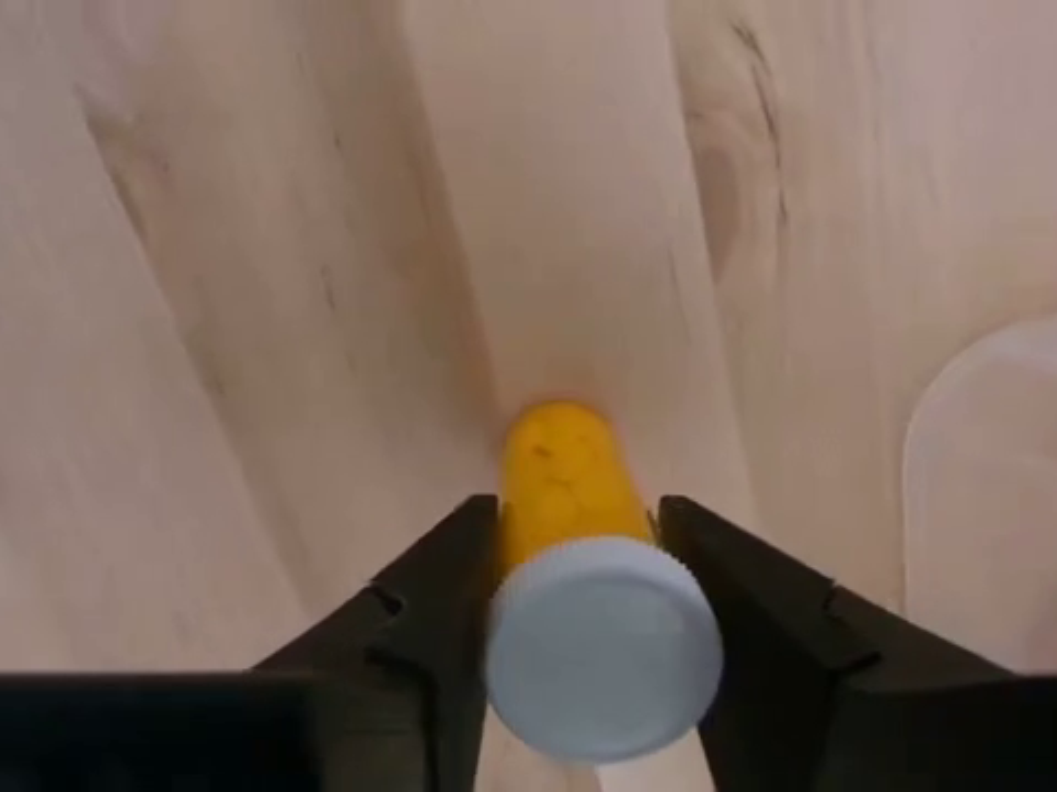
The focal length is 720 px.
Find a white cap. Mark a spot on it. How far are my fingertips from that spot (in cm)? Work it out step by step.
Where the fingertips would meet: at (589, 523), depth ≈ 10.9 cm
White cap: at (604, 656), depth ≈ 7.9 cm
Ahead = object depth - fingertip depth = 7.9 - 10.9 = -3.0 cm
Right of the fingertips ≈ -0.1 cm
Down from the fingertips ≈ 1.0 cm
Distance = √(ahead² + right² + down²) = √((-3.0)² + (-0.1)² + 1.0²) = 3.2 cm
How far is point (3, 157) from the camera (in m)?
0.11
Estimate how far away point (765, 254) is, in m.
0.12
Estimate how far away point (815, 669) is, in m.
0.06
